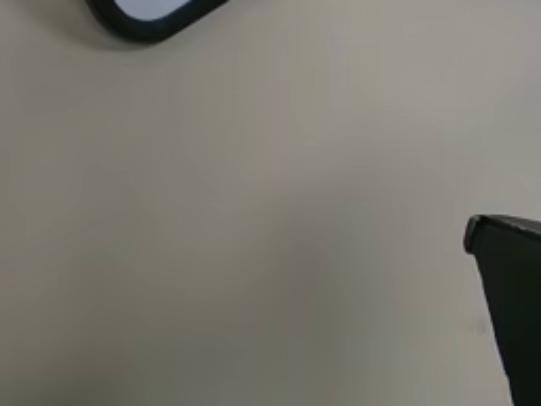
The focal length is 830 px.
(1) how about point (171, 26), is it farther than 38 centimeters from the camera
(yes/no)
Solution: no
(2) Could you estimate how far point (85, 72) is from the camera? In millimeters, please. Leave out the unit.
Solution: 155
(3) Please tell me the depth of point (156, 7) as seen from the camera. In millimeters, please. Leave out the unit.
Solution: 159
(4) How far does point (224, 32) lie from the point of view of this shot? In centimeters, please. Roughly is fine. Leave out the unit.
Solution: 17
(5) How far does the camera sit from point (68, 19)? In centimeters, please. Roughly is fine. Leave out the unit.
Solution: 16
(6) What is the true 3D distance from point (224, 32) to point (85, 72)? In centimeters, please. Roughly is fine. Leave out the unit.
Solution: 3
